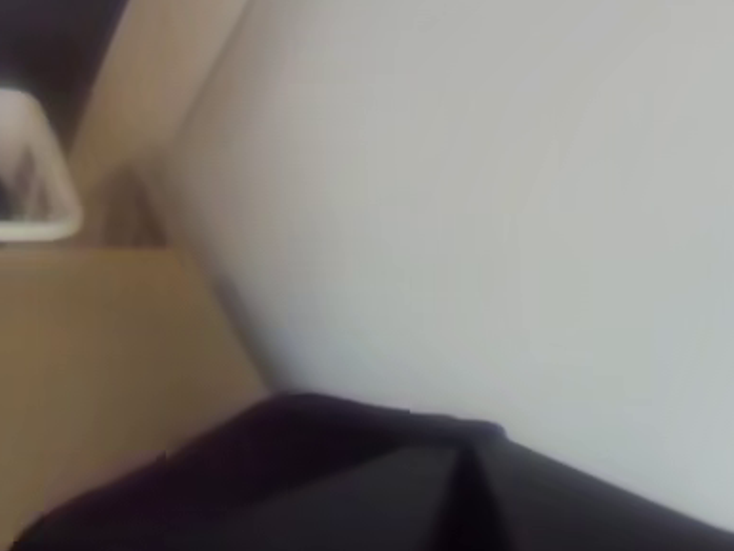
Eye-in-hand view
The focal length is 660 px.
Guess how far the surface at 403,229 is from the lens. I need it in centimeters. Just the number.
75.1
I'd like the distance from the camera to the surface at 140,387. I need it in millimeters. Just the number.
648
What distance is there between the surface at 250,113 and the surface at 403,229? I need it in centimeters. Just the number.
38.3
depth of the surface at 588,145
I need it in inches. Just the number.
23.2
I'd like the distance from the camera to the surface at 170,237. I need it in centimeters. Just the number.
116.2
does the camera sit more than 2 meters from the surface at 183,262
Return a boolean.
False
